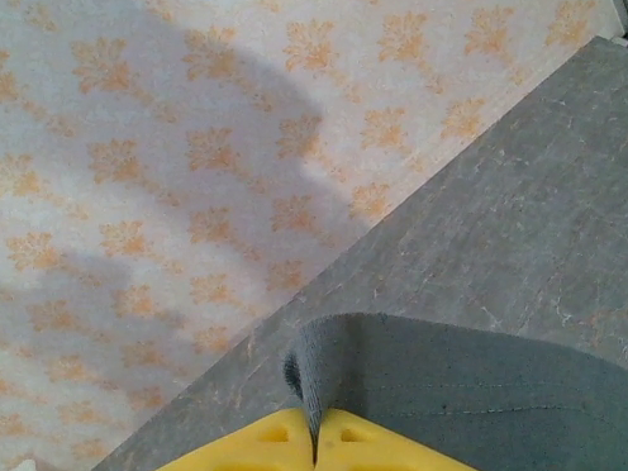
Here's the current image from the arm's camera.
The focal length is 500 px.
Let me know whether point (193, 115) is farther from the camera than 1.1 meters. no
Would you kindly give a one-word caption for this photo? Gripping
What distance separates the spot at (618, 201) from point (526, 324)? Tell me briefly. Looks like 0.134 meters.
With the spot at (618, 201) as zero, what's the depth of point (261, 274)? Tell me briefly. Around 0.196 meters deeper.
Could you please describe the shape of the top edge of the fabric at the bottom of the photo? It is a gently curved edge that slopes down towards the right.
What is the distance between the camera and point (41, 148)? Tell me briefly. The camera is 0.467 meters from point (41, 148).
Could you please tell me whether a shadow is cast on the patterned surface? Yes, there is.
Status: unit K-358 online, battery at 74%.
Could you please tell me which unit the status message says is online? K-358
